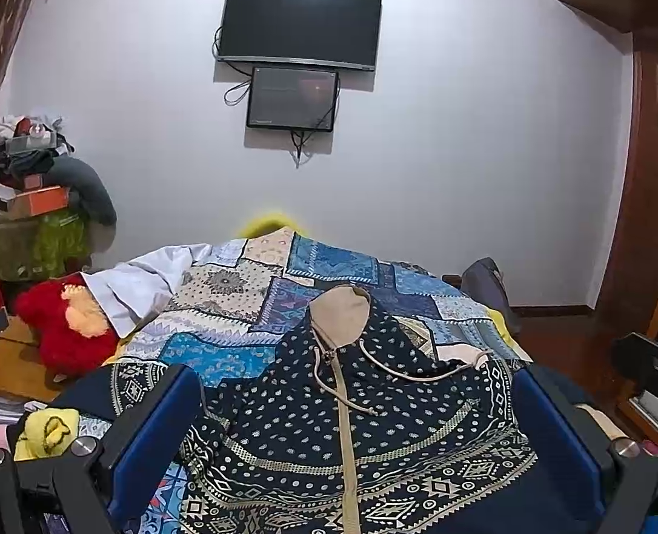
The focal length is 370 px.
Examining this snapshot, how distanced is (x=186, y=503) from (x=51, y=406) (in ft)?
0.819

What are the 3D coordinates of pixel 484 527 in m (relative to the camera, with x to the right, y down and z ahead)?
(0.129, 0.225, 0.242)

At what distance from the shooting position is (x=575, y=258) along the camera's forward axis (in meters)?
2.061

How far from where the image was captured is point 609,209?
1.964 meters

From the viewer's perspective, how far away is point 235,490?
0.403 m

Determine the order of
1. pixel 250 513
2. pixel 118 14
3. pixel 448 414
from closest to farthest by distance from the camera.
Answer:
pixel 250 513, pixel 448 414, pixel 118 14

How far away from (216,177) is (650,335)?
6.796 ft

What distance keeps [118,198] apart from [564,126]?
2.527m

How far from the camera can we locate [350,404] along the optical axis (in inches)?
21.27

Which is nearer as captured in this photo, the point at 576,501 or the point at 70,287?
the point at 576,501

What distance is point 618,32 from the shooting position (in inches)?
61.44

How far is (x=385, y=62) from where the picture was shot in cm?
161.0

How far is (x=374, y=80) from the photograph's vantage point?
1638mm

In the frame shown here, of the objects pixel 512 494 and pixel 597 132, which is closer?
pixel 512 494

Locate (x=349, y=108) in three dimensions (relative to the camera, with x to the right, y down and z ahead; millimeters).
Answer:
(93, -760, 1676)

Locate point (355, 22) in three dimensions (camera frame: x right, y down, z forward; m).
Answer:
(0.106, -1.151, 1.481)

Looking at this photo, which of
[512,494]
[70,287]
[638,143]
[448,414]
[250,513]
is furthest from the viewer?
[638,143]

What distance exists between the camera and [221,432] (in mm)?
477

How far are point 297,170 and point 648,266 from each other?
208.3 centimetres

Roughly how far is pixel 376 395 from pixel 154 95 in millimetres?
1725

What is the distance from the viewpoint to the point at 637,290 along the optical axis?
1.671 metres

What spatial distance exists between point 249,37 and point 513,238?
1778mm

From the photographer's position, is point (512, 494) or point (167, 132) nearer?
point (512, 494)
